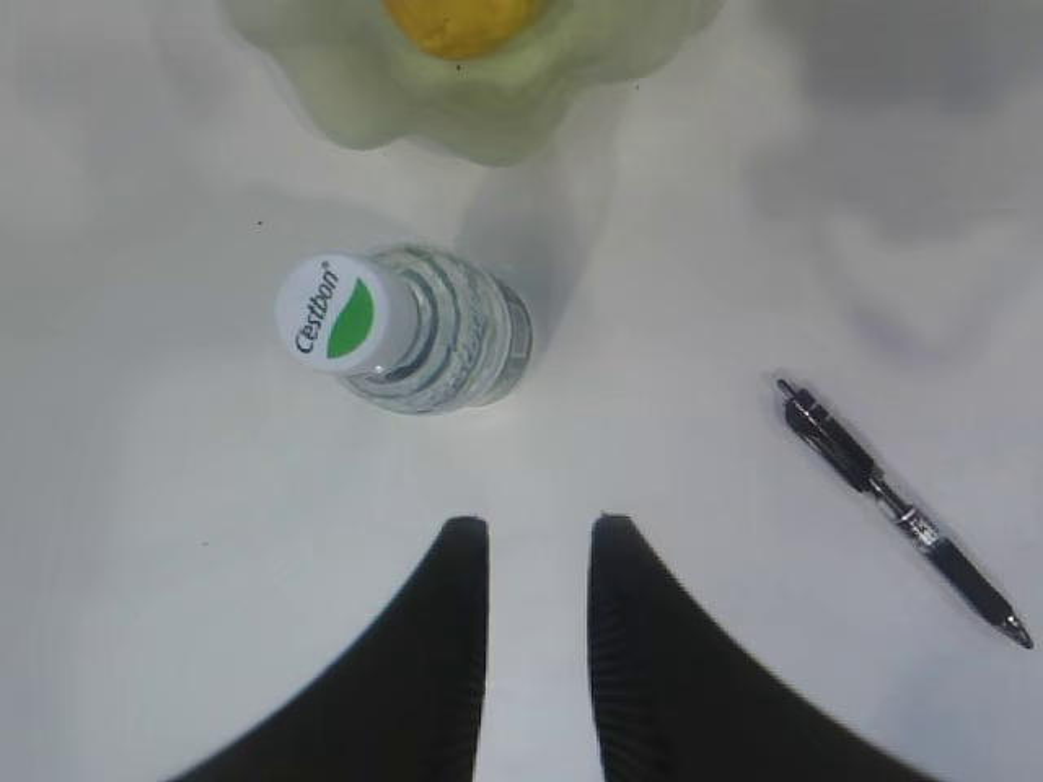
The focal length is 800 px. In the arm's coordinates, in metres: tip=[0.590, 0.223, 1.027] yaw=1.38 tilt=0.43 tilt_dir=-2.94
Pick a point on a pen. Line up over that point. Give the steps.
Pen: pixel (809, 419)
Where the gripper would land: (625, 450)
Error right in the image: about 0.080 m
Error up in the image: about 0.015 m
Image right, in the arm's axes = (cos(yaw), sin(yaw)) = (cos(1.38), sin(1.38)) = (0.190, 0.982)
Image up, in the arm's axes = (-sin(yaw), cos(yaw)) = (-0.982, 0.190)
Move = error right * image right + error up * image up = 0.080 * (0.190, 0.982) + 0.015 * (-0.982, 0.190) = (0.000, 0.081) m
New position = tip + move = (0.590, 0.223) + (0.000, 0.081) = (0.590, 0.304) m
Length of the move = sqrt(0.000^2 + 0.081^2) = 0.081 m
Lined up to begin with (within 0.02 m)? 0.081 >= 0.02, so no
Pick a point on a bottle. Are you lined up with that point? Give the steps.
Bottle: pixel (414, 326)
Where the gripper would land: (625, 450)
Error right in the image: about -0.048 m
Error up in the image: about 0.045 m
Image right, in the arm's axes = (cos(yaw), sin(yaw)) = (cos(1.38), sin(1.38)) = (0.190, 0.982)
Image up, in the arm's axes = (-sin(yaw), cos(yaw)) = (-0.982, 0.190)
Move = error right * image right + error up * image up = -0.048 * (0.190, 0.982) + 0.045 * (-0.982, 0.190) = (-0.053, -0.039) m
New position = tip + move = (0.590, 0.223) + (-0.053, -0.039) = (0.537, 0.184) m
Length of the move = sqrt((-0.053)^2 + (-0.039)^2) = 0.066 m
Lined up (within 0.02 m)? 0.066 >= 0.02, so no
